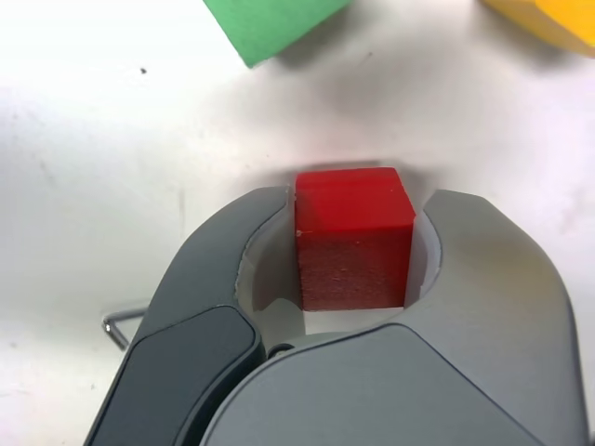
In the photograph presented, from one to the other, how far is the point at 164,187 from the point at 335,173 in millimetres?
82

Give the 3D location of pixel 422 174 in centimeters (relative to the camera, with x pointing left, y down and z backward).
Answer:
(-6.1, -2.3, -17.2)

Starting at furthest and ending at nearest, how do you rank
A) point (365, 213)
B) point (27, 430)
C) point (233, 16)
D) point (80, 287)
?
point (27, 430) > point (80, 287) > point (365, 213) > point (233, 16)

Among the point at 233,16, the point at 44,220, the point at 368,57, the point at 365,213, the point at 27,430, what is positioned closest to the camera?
the point at 233,16

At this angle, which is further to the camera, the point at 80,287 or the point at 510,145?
the point at 80,287

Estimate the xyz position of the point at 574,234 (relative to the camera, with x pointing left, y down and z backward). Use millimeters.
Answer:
(-152, 6, -196)

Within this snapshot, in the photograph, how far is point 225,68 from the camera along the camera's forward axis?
142 millimetres

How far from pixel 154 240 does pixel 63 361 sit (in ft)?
0.457

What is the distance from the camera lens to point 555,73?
14.6 centimetres

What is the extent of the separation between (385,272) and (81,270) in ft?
0.562

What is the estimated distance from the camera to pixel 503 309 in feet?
0.210

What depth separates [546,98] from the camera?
0.152 metres

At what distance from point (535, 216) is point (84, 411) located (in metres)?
0.352

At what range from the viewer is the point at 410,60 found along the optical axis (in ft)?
0.465

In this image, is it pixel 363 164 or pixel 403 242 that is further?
pixel 363 164

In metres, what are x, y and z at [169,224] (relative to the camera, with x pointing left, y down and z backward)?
(0.064, 0.000, -0.185)

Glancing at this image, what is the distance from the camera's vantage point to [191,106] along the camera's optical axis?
0.492 feet

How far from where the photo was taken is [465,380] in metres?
0.054

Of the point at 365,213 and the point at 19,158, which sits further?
the point at 19,158

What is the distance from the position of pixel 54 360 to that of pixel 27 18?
0.725ft

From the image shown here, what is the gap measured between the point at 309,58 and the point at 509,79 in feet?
0.271

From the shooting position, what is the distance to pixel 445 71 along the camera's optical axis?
0.144 m

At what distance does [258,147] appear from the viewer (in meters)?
0.162
